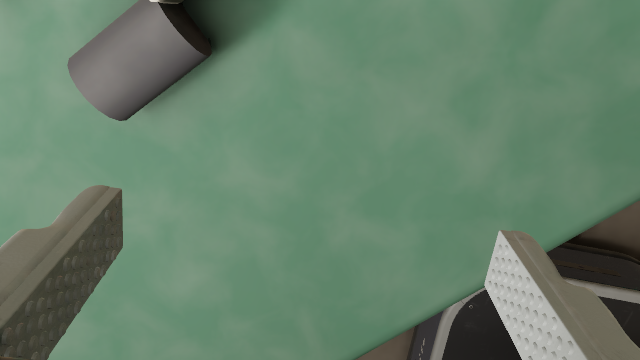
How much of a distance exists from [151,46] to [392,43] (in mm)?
146

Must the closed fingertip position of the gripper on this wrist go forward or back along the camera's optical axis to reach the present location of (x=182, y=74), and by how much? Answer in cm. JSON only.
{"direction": "forward", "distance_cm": 16.9}

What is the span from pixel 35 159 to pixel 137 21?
14.4 centimetres

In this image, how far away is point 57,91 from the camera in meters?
0.366

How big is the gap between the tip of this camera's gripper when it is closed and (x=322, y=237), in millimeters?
222

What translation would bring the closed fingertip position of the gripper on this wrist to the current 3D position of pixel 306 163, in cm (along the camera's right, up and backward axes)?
(-0.6, 2.9, -20.6)

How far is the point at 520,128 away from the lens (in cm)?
35.2

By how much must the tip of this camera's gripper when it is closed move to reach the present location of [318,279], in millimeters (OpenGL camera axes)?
(2, -55, -231)

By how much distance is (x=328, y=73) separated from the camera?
0.350 meters

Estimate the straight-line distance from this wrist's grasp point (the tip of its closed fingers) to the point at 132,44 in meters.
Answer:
0.203

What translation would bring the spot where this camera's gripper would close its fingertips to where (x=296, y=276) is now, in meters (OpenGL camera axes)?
(-0.014, -0.053, -0.231)

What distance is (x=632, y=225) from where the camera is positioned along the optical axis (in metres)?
1.128

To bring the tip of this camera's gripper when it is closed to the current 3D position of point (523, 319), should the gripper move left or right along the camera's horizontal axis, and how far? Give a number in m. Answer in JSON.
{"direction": "right", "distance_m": 0.055}

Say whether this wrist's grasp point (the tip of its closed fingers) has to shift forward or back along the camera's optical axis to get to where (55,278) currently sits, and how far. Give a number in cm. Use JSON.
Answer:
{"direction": "back", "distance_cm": 4.6}

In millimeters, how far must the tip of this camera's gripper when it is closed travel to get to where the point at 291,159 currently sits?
209

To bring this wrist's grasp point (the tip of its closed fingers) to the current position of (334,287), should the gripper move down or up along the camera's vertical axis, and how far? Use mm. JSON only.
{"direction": "down", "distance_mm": 61}

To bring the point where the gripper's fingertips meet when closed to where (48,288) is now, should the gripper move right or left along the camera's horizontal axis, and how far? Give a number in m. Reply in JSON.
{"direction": "left", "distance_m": 0.054}

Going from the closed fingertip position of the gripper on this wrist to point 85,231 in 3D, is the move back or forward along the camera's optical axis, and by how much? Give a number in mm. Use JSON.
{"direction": "back", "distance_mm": 31}

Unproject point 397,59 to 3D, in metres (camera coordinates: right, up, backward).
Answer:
(0.049, 0.077, -0.344)

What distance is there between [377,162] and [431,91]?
2.30 inches
